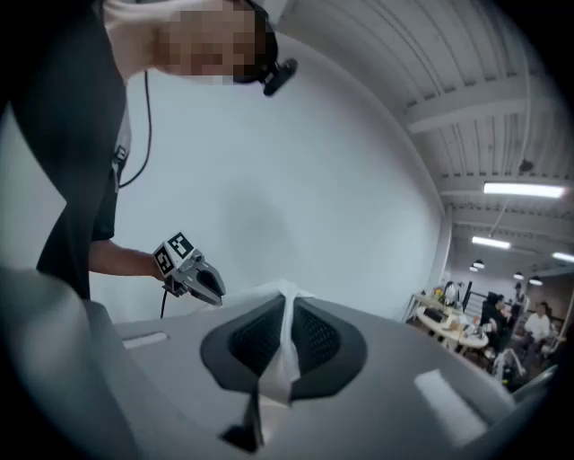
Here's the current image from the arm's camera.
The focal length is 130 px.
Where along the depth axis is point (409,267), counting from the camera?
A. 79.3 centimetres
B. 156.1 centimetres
B.
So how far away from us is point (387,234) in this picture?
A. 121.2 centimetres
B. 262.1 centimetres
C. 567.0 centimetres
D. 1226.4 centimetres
A.
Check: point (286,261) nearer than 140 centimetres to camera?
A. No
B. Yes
B.
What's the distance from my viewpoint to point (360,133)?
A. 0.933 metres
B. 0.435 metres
A.
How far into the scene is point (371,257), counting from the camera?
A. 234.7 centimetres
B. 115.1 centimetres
B.
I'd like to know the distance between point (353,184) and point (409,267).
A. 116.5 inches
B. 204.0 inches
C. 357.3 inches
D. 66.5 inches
D.
